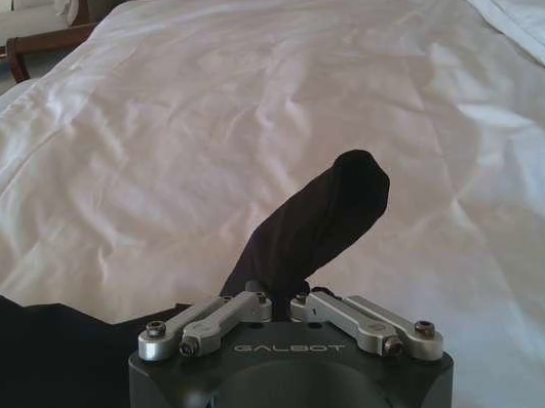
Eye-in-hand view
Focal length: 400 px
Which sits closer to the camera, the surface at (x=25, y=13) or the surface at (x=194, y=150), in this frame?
surface at (x=194, y=150)
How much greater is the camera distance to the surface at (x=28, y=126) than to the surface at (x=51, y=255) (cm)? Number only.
31.7
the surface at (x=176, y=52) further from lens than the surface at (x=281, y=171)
yes
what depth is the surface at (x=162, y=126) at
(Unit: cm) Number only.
69.2
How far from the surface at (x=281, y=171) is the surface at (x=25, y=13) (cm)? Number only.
347.5
